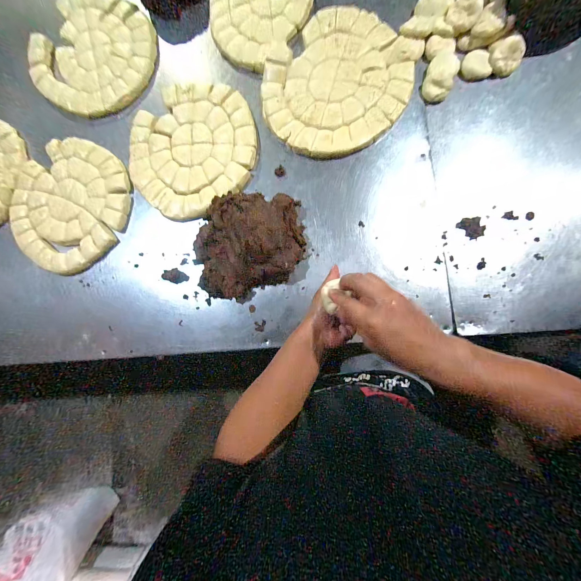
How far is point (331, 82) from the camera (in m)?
0.598
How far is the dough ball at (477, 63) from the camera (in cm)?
58.0
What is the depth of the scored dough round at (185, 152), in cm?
64.2
